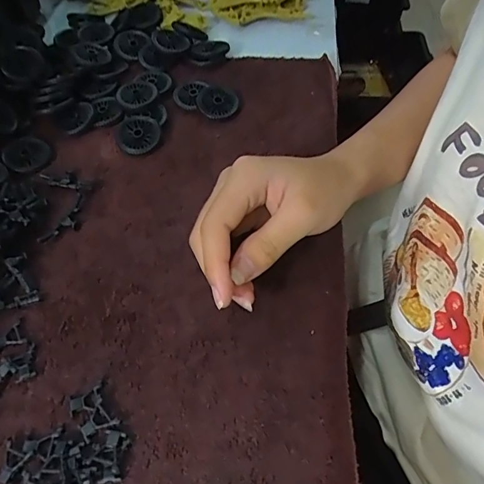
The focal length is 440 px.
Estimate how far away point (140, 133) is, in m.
0.361
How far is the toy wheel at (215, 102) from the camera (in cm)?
38.8
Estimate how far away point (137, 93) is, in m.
0.389
